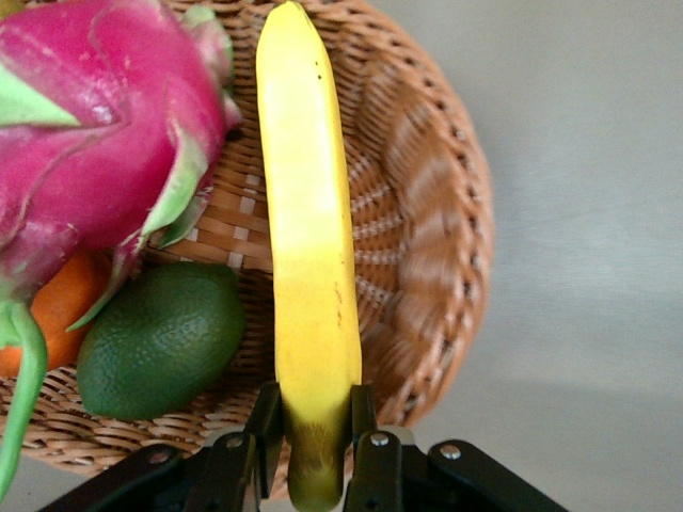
<question>Which lies at the greater depth: the surface at (559, 272) or the green fruit at (160, 338)?</question>
<answer>the surface at (559, 272)</answer>
<question>Need to know how much deeper the surface at (552, 280) is than the surface at (317, 294). (in cm) Round it.</question>
<answer>10 cm</answer>
<question>How much farther into the scene does the surface at (572, 159) lie than the surface at (164, 412)? (in cm) Round it.</question>
<answer>5 cm</answer>
<question>Can you tell how far the surface at (576, 220) is from the camera? (in cm) Round it.</question>
<answer>24 cm</answer>
<question>What's the depth to the surface at (618, 62)? (in cm) Round it.</question>
<answer>24 cm</answer>
<question>Estimate the true distance between the green fruit at (160, 338) and the surface at (552, 280). (in cm) Round it.</question>
<answer>21 cm</answer>
